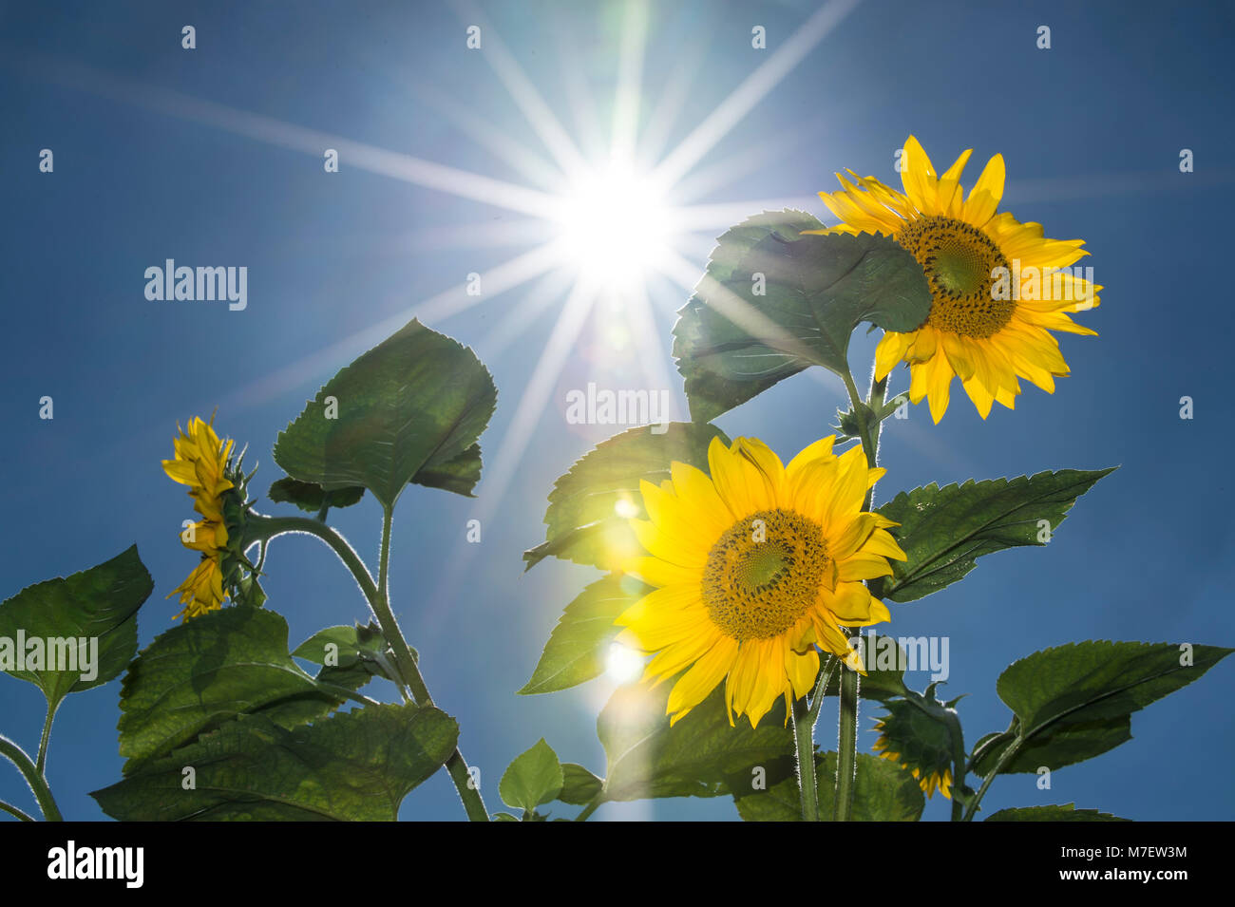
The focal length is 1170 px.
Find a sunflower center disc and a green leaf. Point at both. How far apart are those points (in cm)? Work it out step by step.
Sunflower center disc: at (764, 574), depth ≈ 69.1 cm
Green leaf: at (292, 769), depth ≈ 65.2 cm
Offset in the image plane ≈ 28.8 cm
Depth offset = 69.1 - 65.2 = 3.9 cm
Distance = √(offset in the image plane² + depth offset²) = √(28.8² + 3.9²) = 29.1 cm
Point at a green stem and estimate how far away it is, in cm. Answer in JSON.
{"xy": [847, 671], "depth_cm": 67.2}
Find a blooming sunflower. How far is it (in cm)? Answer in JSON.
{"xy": [970, 281], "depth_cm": 76.4}
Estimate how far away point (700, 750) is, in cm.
75.0
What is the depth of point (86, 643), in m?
0.85
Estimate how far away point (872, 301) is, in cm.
66.3
